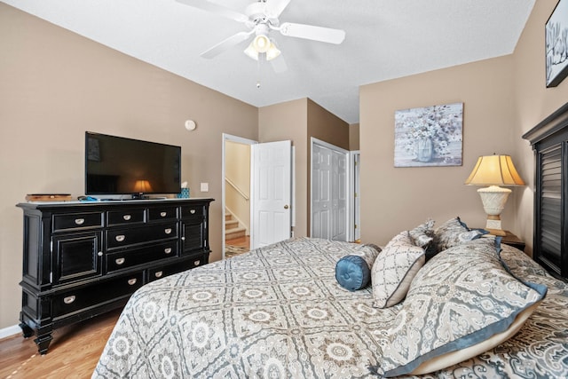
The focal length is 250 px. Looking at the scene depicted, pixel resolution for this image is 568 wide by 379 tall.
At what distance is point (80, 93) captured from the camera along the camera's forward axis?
2.52 meters

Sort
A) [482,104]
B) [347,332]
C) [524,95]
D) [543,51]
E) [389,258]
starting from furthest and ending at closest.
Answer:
[482,104], [524,95], [543,51], [389,258], [347,332]

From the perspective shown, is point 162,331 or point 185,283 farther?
point 185,283

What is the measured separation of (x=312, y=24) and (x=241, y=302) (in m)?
2.40

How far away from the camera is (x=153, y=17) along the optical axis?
88.4 inches

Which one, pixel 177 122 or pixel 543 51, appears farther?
pixel 177 122

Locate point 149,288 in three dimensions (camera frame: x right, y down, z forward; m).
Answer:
(-0.72, 0.52, 1.36)

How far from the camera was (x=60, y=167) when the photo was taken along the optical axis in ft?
7.82

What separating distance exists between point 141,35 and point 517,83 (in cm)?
386

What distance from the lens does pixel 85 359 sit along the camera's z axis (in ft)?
6.04

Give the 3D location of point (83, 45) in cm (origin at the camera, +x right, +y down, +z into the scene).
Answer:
(-199, -143, 254)

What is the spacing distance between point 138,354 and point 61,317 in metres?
1.31

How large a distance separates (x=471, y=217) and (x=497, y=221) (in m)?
0.64

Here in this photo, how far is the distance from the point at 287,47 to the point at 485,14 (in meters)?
1.77

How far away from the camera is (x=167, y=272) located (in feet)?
8.83

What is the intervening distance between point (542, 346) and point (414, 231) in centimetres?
102

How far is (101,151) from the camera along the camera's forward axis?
7.85 ft

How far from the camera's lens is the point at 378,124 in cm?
360

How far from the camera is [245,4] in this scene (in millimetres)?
2076

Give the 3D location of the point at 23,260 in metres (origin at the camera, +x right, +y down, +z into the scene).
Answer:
(-2.13, 0.58, 2.09)

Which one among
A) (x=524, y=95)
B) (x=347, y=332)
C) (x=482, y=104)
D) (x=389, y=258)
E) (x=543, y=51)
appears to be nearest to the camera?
(x=347, y=332)

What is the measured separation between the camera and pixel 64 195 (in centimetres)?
217

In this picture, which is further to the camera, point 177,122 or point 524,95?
point 177,122
